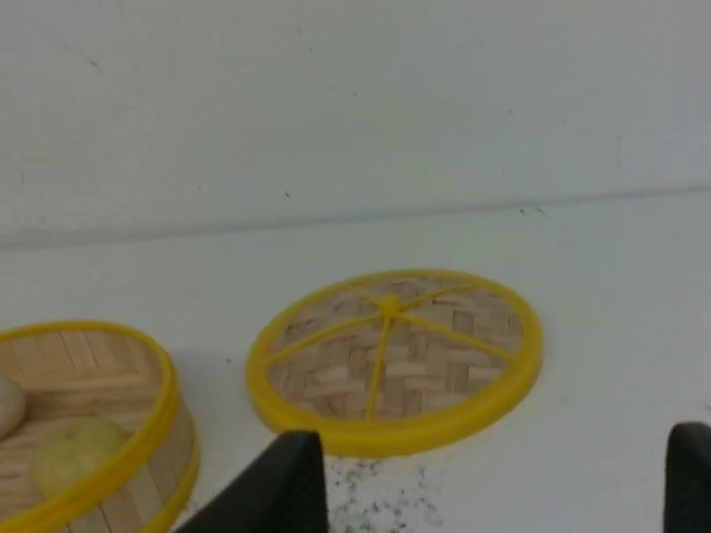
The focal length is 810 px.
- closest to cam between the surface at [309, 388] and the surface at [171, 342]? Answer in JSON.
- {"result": "surface at [309, 388]"}
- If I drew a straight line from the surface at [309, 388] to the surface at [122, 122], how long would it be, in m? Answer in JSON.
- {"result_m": 0.403}
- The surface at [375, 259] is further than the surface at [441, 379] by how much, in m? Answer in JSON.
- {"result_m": 0.221}
